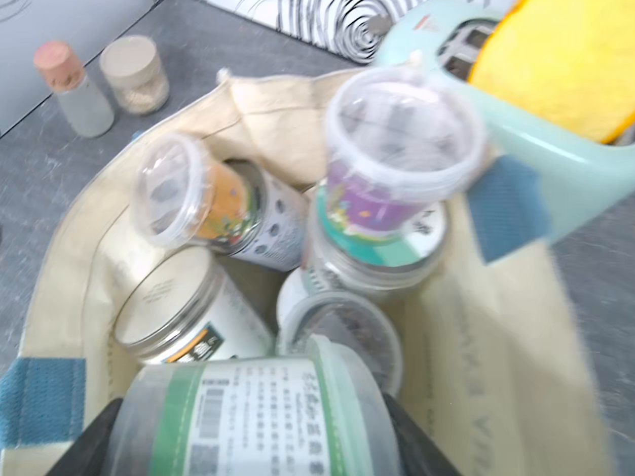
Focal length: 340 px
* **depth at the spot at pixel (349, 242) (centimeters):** 20.6
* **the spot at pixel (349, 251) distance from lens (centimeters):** 20.5
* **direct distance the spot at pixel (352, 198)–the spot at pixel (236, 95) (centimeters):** 10.6
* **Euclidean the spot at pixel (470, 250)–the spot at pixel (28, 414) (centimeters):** 23.3
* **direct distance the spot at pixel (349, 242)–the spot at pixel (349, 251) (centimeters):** 0.5
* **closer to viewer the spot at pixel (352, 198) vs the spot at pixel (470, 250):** spot at pixel (352, 198)
